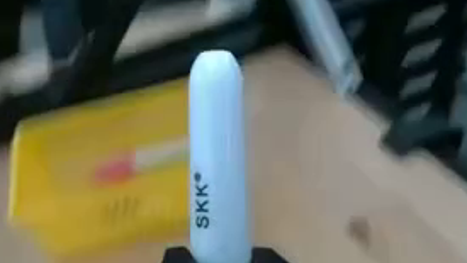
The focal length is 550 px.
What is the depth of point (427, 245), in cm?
34.8
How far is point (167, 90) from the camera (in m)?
0.454
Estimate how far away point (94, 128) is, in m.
0.457
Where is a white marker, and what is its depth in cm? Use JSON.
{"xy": [218, 119], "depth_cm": 10.3}
